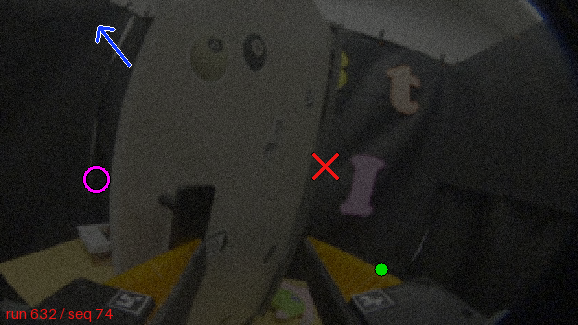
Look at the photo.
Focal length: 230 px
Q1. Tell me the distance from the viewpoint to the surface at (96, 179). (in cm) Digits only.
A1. 86.2

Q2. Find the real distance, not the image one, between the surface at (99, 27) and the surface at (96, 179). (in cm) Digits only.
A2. 94.8

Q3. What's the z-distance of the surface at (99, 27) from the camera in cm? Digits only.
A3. 60.6

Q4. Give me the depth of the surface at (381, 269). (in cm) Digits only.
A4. 99.8

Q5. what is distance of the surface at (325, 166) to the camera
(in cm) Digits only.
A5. 97.1

